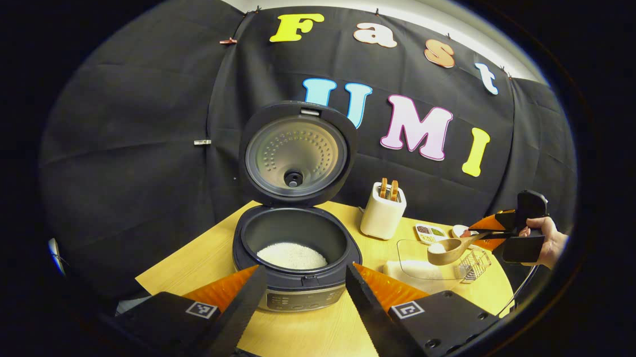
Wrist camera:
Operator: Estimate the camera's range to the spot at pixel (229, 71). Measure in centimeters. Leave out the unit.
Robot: 76.2
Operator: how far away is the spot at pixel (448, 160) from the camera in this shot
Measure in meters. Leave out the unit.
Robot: 0.751
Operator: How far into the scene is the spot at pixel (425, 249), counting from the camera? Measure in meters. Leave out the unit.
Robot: 0.522
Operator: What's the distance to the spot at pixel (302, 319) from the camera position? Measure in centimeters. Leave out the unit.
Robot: 24.1
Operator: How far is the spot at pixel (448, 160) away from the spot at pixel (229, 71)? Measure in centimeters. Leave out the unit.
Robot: 130.1
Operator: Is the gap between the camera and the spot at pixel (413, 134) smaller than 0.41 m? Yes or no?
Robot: No
